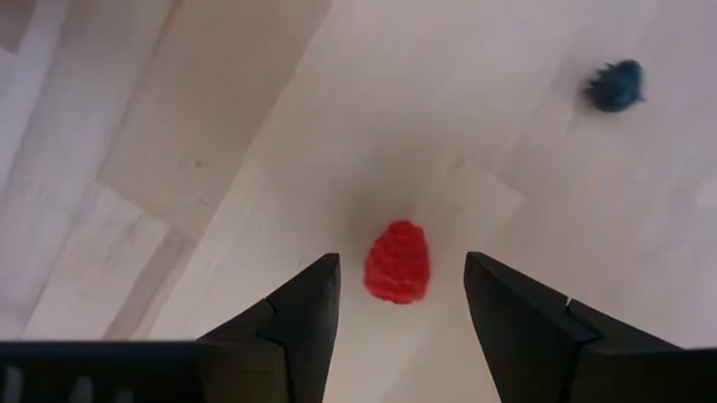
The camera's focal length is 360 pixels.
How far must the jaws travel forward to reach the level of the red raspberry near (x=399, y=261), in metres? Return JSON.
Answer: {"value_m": 0.01}
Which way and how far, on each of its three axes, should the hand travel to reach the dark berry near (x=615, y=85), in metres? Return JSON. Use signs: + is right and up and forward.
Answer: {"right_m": 0.07, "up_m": 0.05, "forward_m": 0.03}
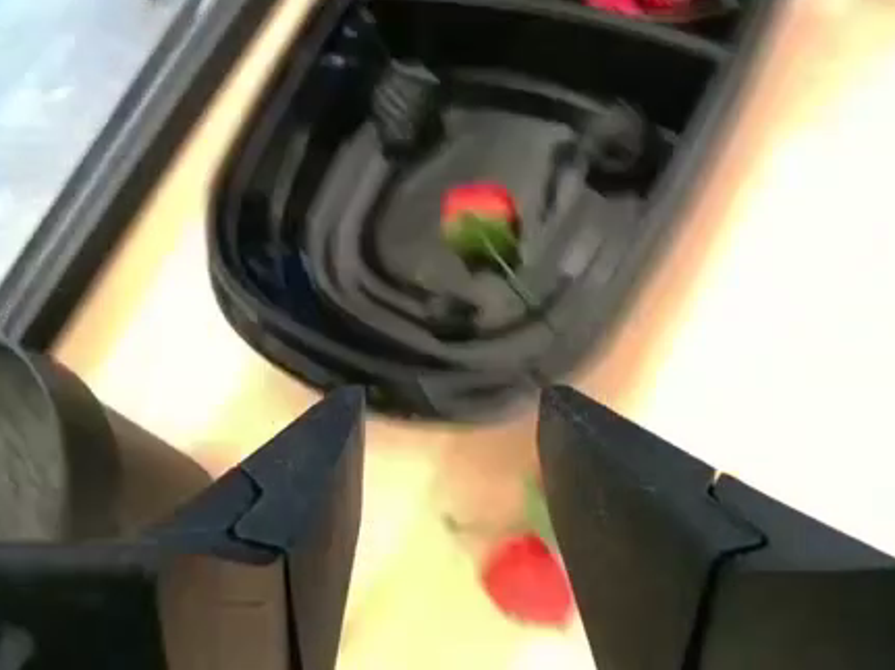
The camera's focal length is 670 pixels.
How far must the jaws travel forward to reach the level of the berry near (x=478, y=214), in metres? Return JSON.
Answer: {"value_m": 0.13}
